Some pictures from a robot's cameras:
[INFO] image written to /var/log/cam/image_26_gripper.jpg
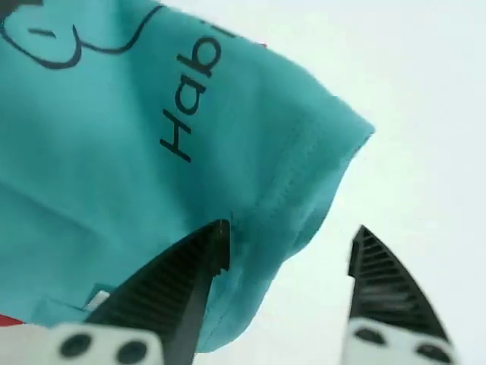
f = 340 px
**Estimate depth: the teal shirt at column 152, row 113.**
About 6.3 inches

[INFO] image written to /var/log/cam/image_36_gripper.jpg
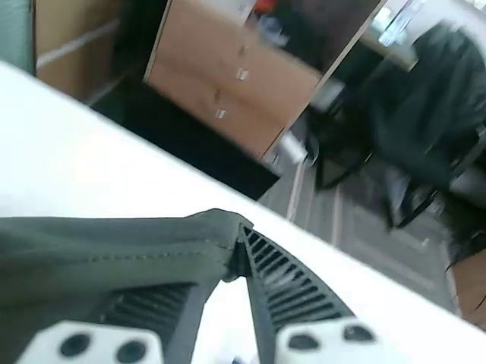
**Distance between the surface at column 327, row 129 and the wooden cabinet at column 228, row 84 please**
About 34.7 inches

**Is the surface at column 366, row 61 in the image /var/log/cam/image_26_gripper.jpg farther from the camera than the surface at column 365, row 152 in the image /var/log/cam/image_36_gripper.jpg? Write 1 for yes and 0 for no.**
0

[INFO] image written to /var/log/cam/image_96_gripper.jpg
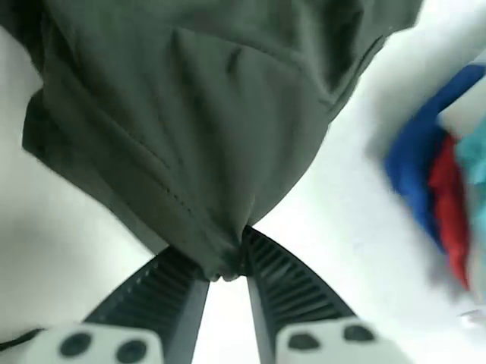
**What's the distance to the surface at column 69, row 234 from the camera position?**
About 6.9 inches

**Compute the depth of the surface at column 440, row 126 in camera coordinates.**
About 7.4 inches

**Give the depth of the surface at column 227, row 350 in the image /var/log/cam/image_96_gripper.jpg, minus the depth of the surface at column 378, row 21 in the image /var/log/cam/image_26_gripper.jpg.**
-1.4 inches

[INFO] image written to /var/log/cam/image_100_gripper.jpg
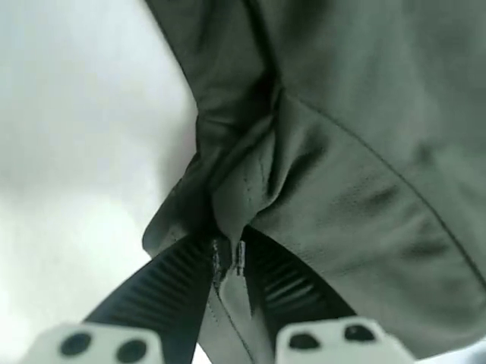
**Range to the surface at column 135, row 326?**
About 3.2 inches

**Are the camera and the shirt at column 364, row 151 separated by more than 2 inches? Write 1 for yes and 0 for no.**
1

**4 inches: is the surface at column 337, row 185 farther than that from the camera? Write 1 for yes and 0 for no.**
1

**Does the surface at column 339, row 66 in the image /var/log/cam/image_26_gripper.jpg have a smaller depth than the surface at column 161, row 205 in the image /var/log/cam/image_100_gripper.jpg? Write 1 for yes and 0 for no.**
0

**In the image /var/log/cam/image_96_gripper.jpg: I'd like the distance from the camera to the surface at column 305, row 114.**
About 6.8 inches

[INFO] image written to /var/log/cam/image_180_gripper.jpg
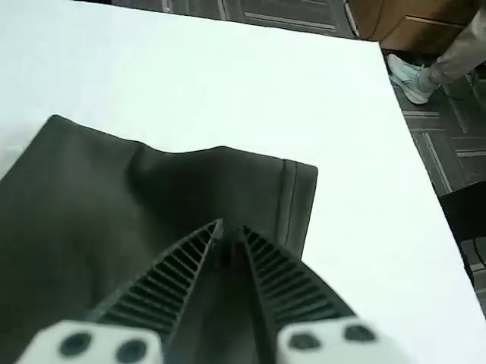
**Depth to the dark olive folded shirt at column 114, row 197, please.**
About 9.8 inches

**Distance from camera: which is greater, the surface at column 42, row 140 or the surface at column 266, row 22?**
The surface at column 266, row 22

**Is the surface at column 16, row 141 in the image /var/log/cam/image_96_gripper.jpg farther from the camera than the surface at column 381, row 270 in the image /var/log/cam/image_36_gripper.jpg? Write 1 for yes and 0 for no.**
0

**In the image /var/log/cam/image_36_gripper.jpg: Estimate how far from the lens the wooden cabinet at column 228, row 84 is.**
About 45.3 inches

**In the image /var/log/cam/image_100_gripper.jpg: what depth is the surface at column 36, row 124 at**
About 4.9 inches

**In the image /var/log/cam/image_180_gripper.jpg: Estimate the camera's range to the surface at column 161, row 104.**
About 12.5 inches

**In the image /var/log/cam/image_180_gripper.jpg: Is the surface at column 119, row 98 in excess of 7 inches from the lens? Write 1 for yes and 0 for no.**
1

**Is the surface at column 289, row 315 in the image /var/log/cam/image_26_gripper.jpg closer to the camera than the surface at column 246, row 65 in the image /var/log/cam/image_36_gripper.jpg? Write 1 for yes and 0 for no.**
1

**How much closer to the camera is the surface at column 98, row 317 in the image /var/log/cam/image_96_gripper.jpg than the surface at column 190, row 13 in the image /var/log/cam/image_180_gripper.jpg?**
46.3 inches

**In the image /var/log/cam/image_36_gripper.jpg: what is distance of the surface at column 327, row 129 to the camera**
About 74.0 inches

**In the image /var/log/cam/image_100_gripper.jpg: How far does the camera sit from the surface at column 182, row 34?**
About 4.4 inches

